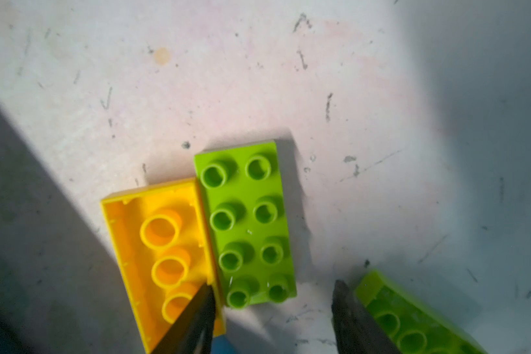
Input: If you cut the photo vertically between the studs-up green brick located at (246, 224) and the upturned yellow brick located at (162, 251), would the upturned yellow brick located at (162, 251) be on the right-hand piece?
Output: No.
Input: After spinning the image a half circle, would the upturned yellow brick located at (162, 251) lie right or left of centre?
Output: Right.
